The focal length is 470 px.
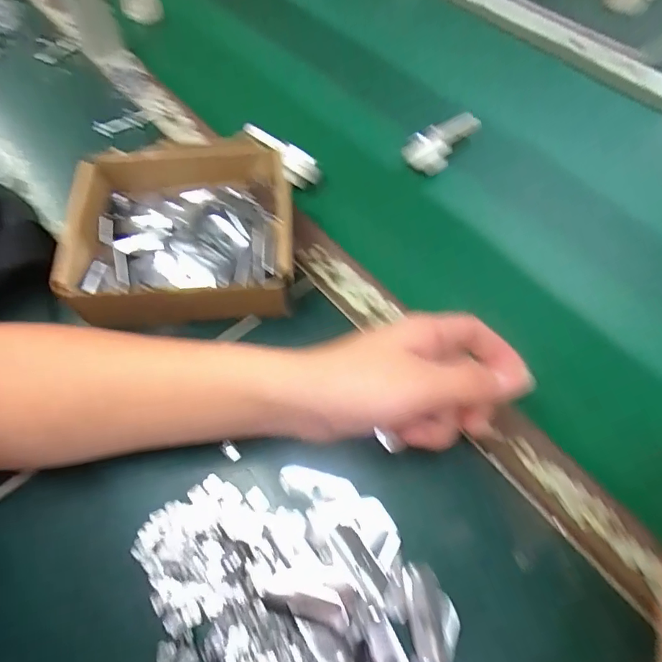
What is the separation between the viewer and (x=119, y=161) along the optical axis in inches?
15.77

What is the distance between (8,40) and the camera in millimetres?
553

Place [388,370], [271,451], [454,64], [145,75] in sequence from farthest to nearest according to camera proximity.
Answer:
[454,64] > [145,75] > [271,451] > [388,370]

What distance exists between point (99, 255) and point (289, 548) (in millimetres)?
270

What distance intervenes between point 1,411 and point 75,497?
9.0cm

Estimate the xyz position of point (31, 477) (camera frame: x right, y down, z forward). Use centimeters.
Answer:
(-20.8, 10.1, 32.5)

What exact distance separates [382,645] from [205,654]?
0.336 ft

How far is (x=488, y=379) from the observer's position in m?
0.271

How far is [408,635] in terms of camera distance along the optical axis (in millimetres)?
273

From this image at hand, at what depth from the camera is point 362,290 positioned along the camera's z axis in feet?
1.290

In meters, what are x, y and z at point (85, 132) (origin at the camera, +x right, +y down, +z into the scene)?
(-0.267, -0.216, 0.511)

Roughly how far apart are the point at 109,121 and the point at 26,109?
0.412ft

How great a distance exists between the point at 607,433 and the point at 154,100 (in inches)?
21.17

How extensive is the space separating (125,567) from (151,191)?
0.311 meters

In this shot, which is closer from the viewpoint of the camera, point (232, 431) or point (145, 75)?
point (232, 431)

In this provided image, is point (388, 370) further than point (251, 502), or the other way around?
point (251, 502)

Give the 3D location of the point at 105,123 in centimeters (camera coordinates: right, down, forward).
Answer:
(-23.2, -21.3, 48.3)

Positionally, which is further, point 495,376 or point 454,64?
point 454,64

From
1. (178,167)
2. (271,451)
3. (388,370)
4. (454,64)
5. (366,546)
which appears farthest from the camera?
(454,64)

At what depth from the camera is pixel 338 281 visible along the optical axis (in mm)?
402

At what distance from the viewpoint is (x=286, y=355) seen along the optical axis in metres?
0.290

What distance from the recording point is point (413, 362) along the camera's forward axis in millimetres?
274

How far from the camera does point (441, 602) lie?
11.07 inches
